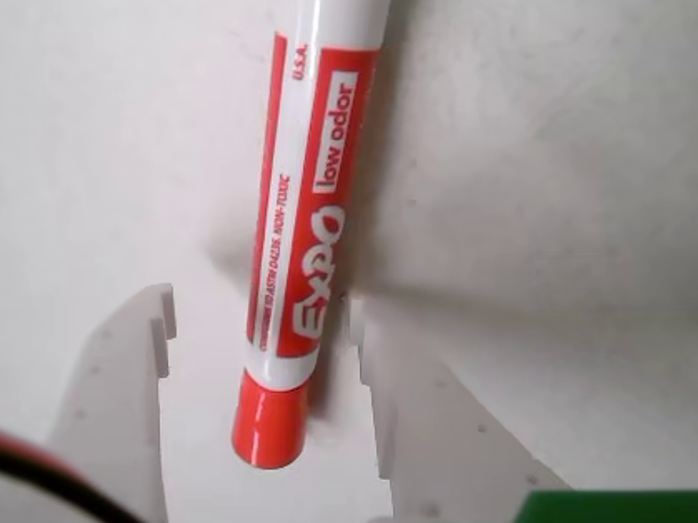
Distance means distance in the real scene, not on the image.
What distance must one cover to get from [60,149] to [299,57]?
0.204 ft

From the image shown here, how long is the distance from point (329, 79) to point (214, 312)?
2.67 inches

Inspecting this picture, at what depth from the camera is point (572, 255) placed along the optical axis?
110 mm

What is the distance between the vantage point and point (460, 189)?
0.11m

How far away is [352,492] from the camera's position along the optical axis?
0.15 meters

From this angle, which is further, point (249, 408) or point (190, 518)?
point (190, 518)

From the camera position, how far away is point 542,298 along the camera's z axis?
116 millimetres

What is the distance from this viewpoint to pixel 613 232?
0.11m

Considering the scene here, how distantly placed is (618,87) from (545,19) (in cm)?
1.6

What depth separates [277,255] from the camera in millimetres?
98

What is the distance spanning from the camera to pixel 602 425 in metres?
0.13

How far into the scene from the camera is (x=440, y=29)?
0.303 feet

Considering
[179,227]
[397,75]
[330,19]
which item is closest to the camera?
[330,19]

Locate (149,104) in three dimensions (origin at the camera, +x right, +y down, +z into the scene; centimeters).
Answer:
(-3.8, -3.0, 10.6)

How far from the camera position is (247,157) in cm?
10.9

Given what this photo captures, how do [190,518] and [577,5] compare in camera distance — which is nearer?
[577,5]

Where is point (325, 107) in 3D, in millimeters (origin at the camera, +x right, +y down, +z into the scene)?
(-3, -23, 83)

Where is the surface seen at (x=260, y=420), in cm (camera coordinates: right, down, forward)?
(-1.8, 3.3, 12.2)

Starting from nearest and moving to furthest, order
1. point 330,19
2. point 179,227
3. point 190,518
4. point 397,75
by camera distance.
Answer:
point 330,19 → point 397,75 → point 179,227 → point 190,518

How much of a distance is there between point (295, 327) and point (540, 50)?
0.06 metres

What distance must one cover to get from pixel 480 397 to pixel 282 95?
3.19 inches

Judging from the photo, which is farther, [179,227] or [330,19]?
[179,227]
